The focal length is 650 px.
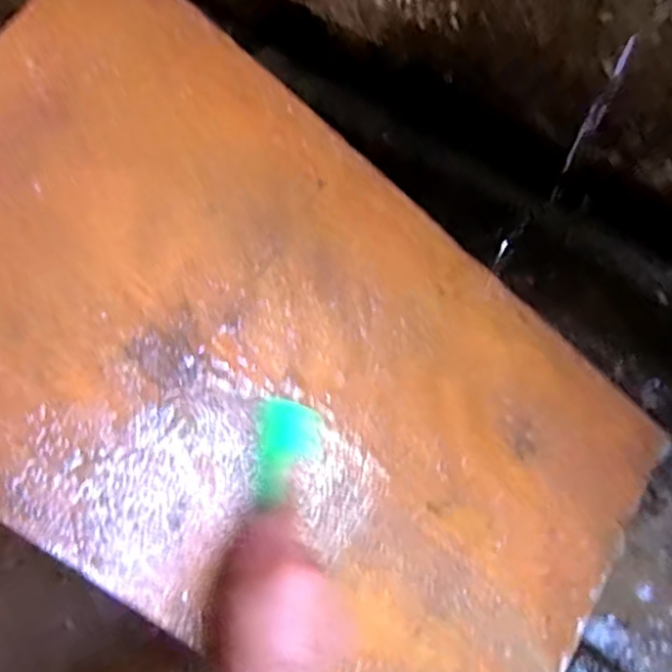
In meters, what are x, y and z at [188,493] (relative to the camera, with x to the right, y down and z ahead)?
(-0.100, 0.106, 0.411)

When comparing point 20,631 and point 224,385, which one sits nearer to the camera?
point 224,385

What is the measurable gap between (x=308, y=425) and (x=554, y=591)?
253 millimetres

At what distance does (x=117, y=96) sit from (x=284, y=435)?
0.262m

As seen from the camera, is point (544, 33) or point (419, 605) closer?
point (544, 33)

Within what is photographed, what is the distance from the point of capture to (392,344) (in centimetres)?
51.5

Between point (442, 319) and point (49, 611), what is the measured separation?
16.55 inches

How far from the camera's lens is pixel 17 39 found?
0.433m

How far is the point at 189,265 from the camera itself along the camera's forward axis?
44.5 centimetres

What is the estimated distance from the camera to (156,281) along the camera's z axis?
433 millimetres

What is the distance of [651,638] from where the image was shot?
0.555 meters

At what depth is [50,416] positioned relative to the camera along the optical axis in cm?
38.3

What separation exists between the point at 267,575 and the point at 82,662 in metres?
0.252

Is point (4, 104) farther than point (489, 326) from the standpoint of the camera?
No

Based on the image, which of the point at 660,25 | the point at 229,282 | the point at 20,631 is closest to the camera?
the point at 660,25

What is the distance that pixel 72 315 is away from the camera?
405 mm

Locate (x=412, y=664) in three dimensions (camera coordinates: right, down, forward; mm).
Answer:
(54, 244, 466)

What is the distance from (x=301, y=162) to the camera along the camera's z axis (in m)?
0.510

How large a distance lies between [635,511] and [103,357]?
48.1 cm

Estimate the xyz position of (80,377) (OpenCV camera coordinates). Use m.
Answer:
(-0.167, 0.028, 0.398)

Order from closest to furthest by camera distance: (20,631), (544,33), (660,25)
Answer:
1. (660,25)
2. (544,33)
3. (20,631)

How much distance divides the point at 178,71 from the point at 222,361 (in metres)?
0.214

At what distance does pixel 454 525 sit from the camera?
0.506m
